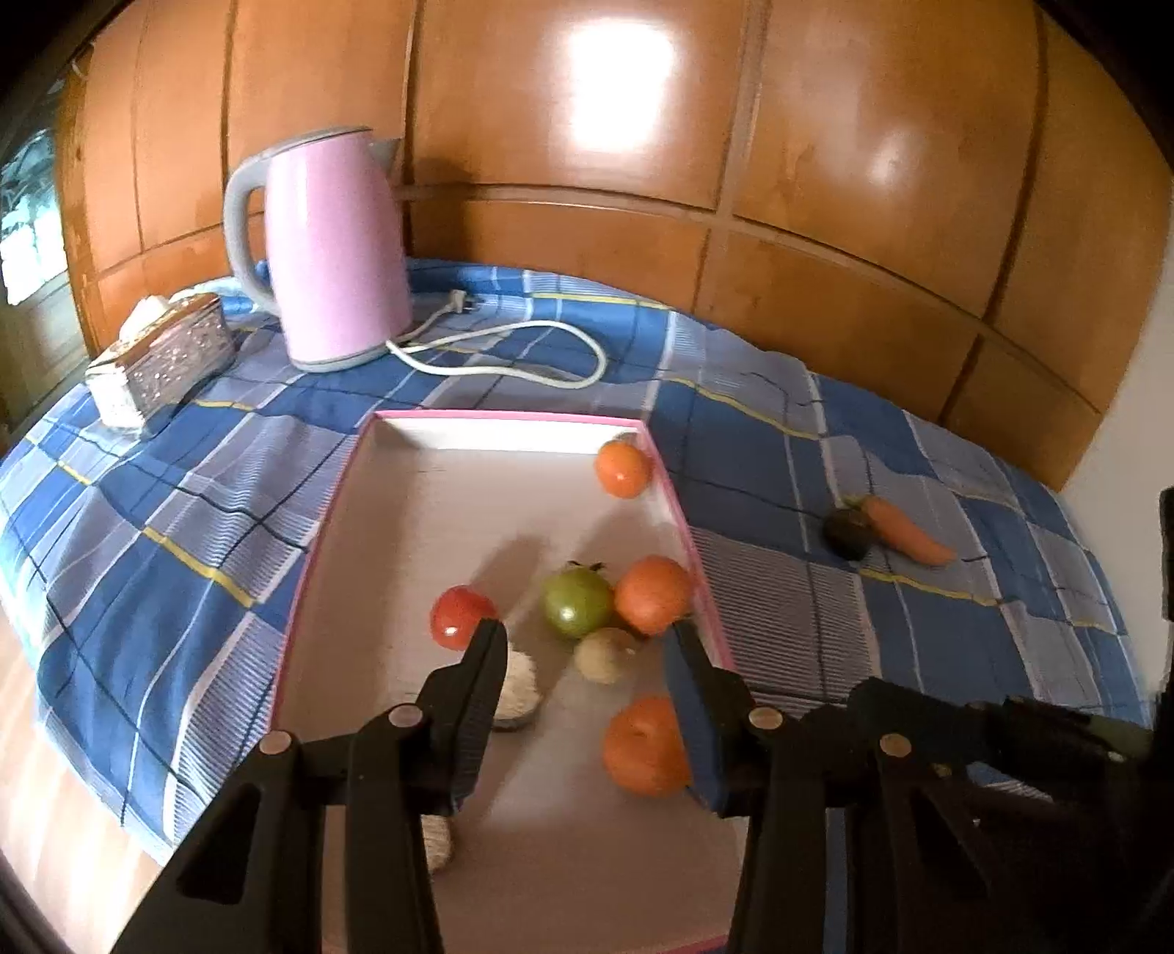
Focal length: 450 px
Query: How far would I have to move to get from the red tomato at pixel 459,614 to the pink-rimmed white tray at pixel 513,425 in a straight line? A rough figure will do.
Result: 14 cm
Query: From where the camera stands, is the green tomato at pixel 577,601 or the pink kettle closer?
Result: The green tomato
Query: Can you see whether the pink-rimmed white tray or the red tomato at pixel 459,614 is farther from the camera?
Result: The pink-rimmed white tray
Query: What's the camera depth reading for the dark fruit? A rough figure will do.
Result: 27 cm
